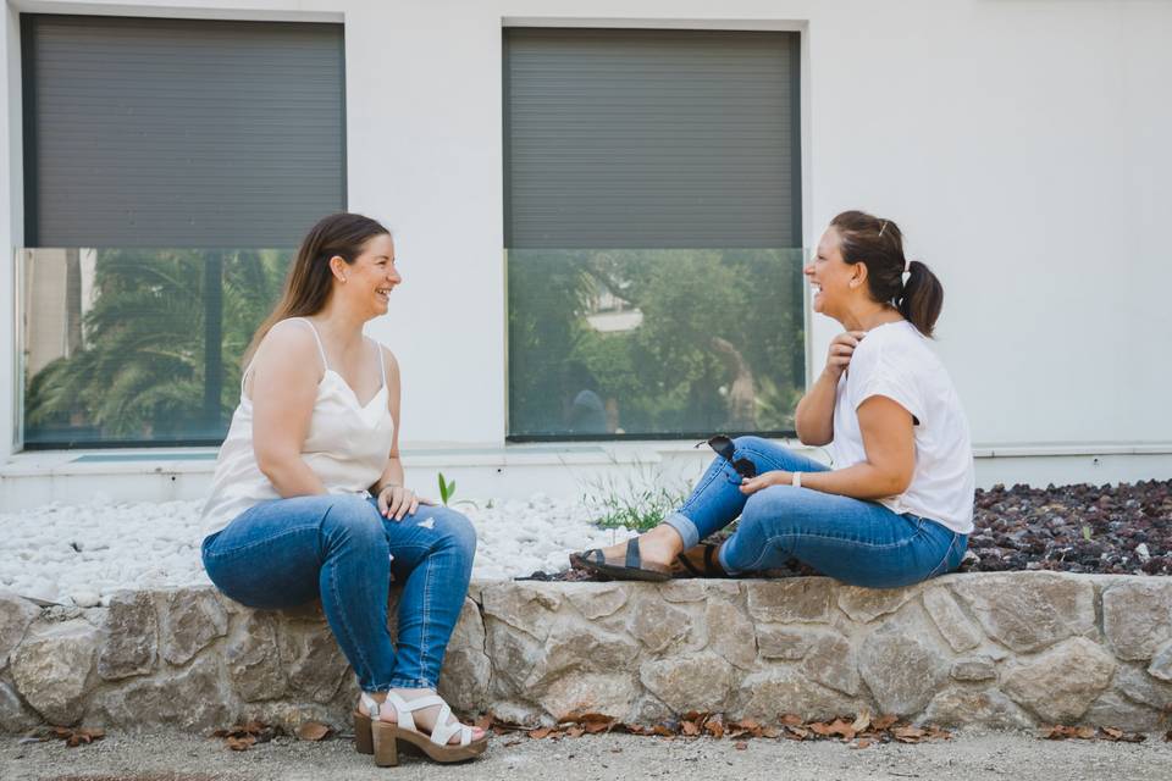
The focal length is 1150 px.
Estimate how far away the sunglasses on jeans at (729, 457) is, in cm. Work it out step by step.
Opposite edges: (704, 440), (755, 475)
Real size: about 18.6 cm
Size in the image = sqrt((755 - 704)^2 + (475 - 440)^2) = 62 px
Depth = focal length * real size / size in the image = 1150 * 18.6 / 62 = 345.0 cm
